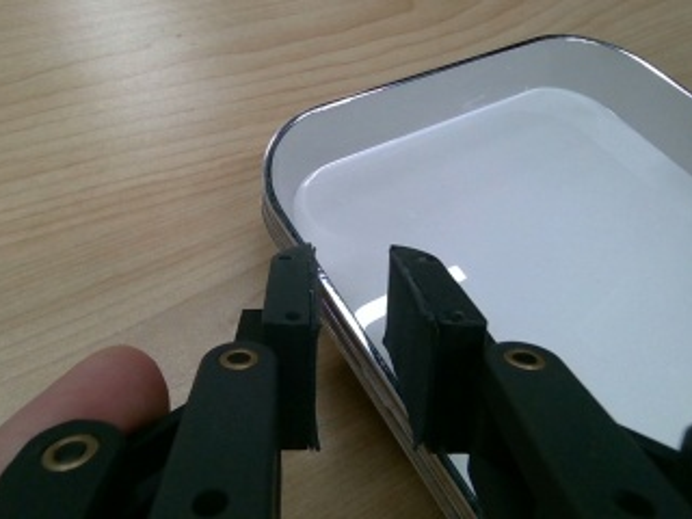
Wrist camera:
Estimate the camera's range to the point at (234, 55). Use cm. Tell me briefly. In this image, the depth of the point at (234, 55) is roughly 19.2 centimetres.
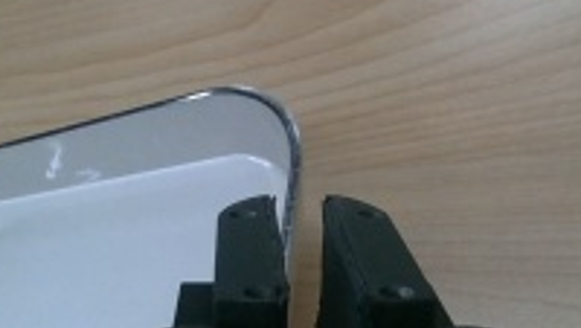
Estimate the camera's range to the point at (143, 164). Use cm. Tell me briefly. In this image, the depth of the point at (143, 164) is roughly 19.8 centimetres.
